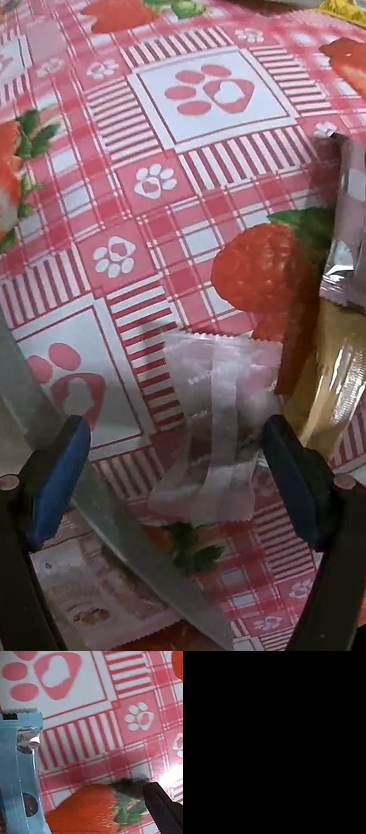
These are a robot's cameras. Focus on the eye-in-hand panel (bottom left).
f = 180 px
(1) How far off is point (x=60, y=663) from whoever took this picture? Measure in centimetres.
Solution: 12.1
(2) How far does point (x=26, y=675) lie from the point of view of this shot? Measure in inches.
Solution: 4.7
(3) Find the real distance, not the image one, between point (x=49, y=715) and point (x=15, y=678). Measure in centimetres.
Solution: 3.9
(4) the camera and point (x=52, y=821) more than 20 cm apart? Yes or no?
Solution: no
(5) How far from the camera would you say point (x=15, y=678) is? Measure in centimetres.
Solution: 11.9
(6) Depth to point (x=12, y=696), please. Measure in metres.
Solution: 0.121
